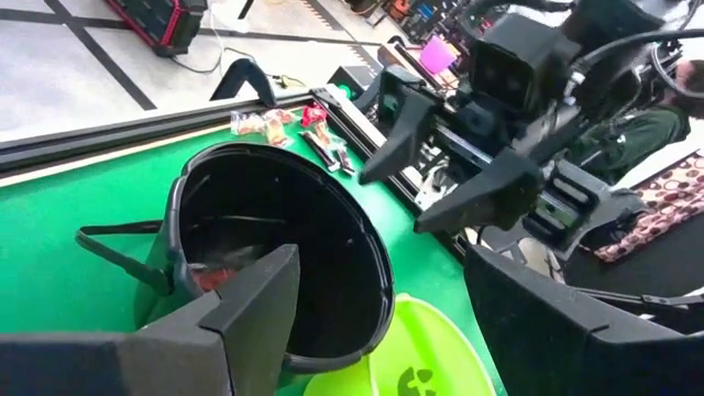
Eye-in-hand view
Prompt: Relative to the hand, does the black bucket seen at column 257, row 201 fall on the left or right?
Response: left

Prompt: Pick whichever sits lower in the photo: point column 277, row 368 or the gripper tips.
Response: point column 277, row 368

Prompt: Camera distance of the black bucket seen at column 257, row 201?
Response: 32.9 cm

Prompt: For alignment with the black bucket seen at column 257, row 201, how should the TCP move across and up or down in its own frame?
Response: 10.0 cm to the left, then 5.7 cm down

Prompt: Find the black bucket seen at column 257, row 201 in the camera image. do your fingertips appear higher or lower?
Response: lower

